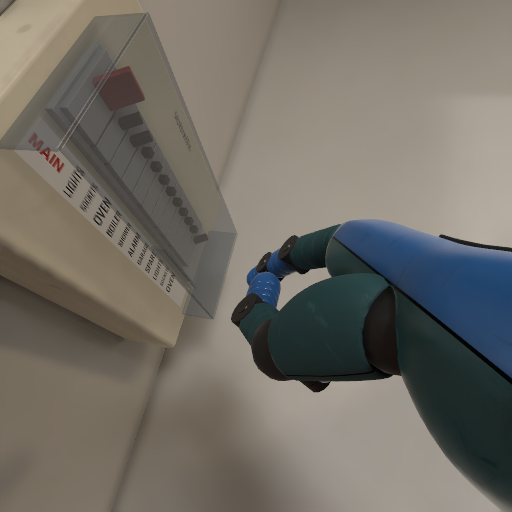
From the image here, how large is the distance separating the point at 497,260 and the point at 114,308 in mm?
299

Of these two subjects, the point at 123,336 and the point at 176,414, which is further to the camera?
the point at 176,414

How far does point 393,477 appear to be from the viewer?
1.394 feet

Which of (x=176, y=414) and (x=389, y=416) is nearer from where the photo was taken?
(x=389, y=416)

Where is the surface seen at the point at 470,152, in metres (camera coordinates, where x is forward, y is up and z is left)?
(0.644, 0.201, -0.416)

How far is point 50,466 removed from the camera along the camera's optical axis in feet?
1.133

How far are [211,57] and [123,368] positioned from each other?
21.41 inches

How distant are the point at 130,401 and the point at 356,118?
2.312ft

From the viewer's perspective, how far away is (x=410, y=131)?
0.694 m

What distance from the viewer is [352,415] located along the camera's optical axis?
465mm

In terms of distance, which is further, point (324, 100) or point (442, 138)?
point (324, 100)

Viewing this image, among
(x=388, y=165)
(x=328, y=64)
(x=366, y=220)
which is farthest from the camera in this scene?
(x=328, y=64)

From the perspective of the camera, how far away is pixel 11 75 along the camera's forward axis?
191 mm

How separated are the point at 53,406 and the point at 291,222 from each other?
45.9 cm

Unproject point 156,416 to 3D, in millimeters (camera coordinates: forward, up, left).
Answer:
(508, -246, 152)

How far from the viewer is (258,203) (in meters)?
0.671

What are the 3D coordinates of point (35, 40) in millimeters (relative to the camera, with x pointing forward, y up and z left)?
(204, 133, 136)

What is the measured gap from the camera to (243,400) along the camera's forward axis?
0.498 m

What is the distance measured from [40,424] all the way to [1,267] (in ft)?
0.593

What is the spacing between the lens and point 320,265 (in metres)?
0.155

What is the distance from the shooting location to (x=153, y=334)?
374mm

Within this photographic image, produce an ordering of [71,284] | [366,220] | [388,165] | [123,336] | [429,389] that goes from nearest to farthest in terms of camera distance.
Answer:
[429,389]
[366,220]
[71,284]
[123,336]
[388,165]

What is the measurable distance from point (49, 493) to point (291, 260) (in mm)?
384
